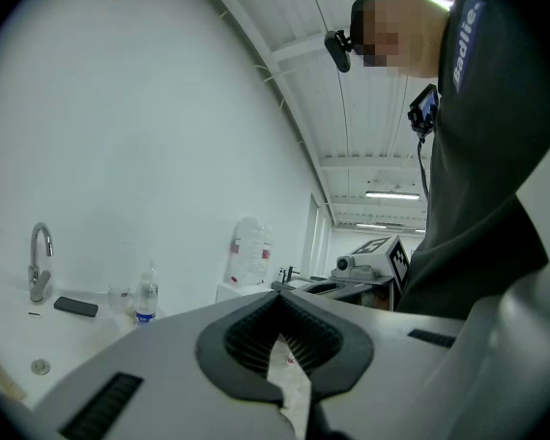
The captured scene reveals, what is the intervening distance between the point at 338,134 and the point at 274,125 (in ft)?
3.85

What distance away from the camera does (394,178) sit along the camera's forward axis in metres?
2.53

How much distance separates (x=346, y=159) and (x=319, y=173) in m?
0.60

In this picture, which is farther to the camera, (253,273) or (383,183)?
(383,183)

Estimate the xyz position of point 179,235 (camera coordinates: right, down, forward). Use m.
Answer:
(-0.488, 0.079, 0.668)

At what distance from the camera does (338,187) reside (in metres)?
3.61

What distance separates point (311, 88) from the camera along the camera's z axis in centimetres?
134.6

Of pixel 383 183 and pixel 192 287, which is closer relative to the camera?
pixel 192 287

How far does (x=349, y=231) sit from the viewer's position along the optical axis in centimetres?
504.1

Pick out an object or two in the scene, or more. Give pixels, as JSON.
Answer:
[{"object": "faucet", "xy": [38, 289]}]

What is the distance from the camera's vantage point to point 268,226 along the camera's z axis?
3.305ft

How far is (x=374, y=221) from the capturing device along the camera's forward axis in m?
4.44

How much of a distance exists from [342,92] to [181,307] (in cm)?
245.9

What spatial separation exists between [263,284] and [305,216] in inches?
71.50

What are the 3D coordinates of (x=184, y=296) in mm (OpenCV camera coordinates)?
(-506, 425, 682)

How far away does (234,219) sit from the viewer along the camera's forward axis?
1026 millimetres

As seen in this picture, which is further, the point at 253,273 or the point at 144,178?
the point at 253,273

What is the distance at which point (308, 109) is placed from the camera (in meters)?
1.66
